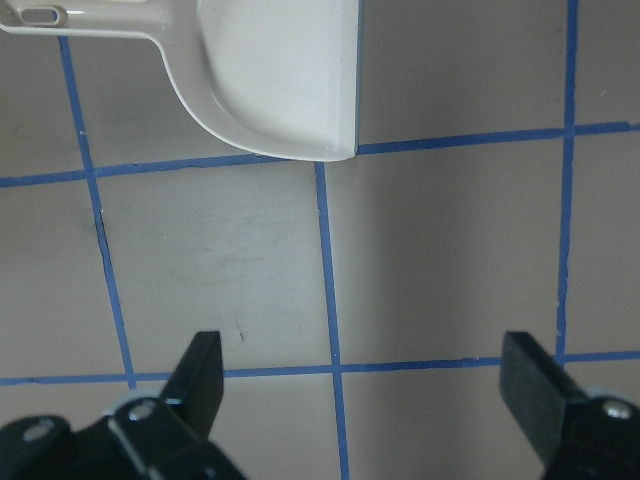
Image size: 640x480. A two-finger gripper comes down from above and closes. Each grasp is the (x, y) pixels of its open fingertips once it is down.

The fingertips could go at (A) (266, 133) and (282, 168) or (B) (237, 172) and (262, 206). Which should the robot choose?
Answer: A

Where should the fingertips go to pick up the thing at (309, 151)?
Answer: [[254, 164], [266, 133]]

